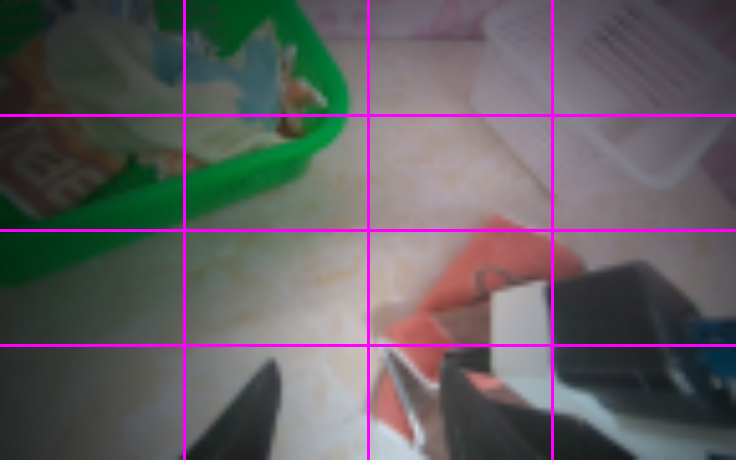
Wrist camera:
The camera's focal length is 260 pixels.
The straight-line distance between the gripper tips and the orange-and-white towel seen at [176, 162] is 9 in.
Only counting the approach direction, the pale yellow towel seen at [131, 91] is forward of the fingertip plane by 6 in.
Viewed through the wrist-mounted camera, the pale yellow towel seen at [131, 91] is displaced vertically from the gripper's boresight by 3 in up.
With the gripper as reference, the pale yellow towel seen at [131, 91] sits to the left.
